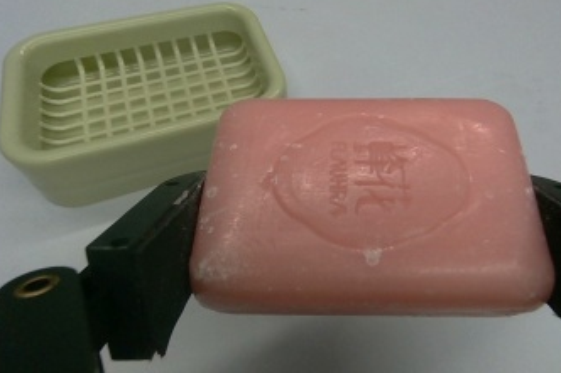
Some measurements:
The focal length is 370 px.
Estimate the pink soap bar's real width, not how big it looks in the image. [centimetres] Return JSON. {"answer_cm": 4.8}
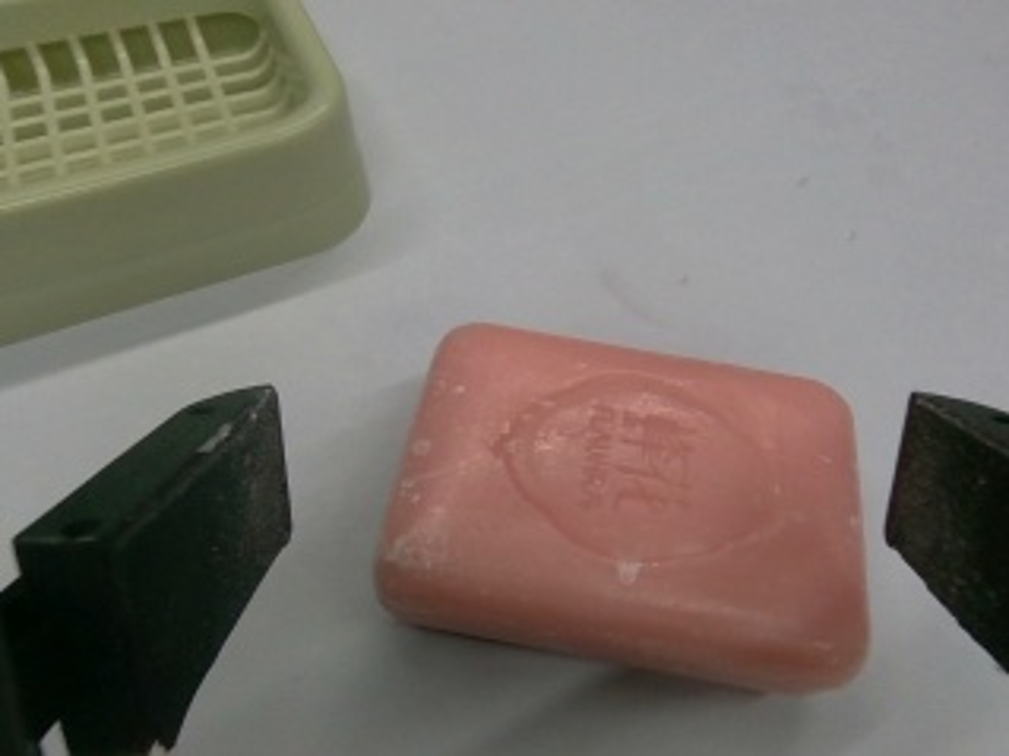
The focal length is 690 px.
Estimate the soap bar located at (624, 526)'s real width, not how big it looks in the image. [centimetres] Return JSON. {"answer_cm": 5.2}
